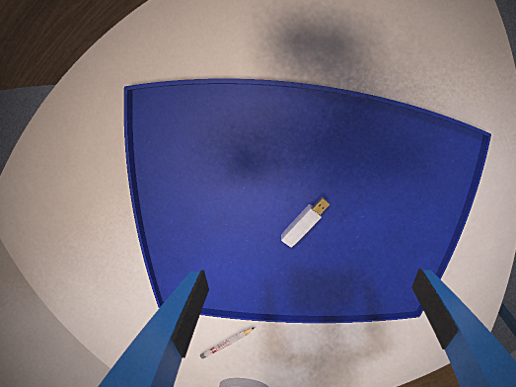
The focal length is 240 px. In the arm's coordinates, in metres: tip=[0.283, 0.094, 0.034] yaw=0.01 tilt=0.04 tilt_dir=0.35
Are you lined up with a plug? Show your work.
Plug: at (304, 222)
Where the gripper would land: (297, 190)
Offset right in the image: about 0.005 m
Offset up in the image: about -0.023 m
Image right, in the arm's axes = (cos(yaw), sin(yaw)) = (cos(0.01), sin(0.01)) = (1.000, 0.010)
Image up, in the arm's axes = (-sin(yaw), cos(yaw)) = (-0.010, 1.000)
Move = offset right * image right + offset up * image up = 0.005 * (1.000, 0.010) + (-0.023) * (-0.010, 1.000) = (0.005, -0.023) m
Target = tip + move = (0.283, 0.094) + (0.005, -0.023) = (0.288, 0.071) m
Distance to move = sqrt(0.005^2 + (-0.023)^2) = 0.024 m
Lined up (within 0.02 m)? 0.024 >= 0.02, so no
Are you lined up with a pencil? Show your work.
Pencil: at (226, 343)
Where the gripper would land: (297, 190)
Offset right in the image: about -0.086 m
Offset up in the image: about -0.198 m
Image right, in the arm's axes = (cos(yaw), sin(yaw)) = (cos(0.01), sin(0.01)) = (1.000, 0.010)
Image up, in the arm's axes = (-sin(yaw), cos(yaw)) = (-0.010, 1.000)
Move = offset right * image right + offset up * image up = -0.086 * (1.000, 0.010) + (-0.198) * (-0.010, 1.000) = (-0.084, -0.199) m
Target = tip + move = (0.283, 0.094) + (-0.084, -0.199) = (0.199, -0.105) m
Distance to move = sqrt((-0.084)^2 + (-0.199)^2) = 0.216 m
Lined up (within 0.02 m)? 0.216 >= 0.02, so no
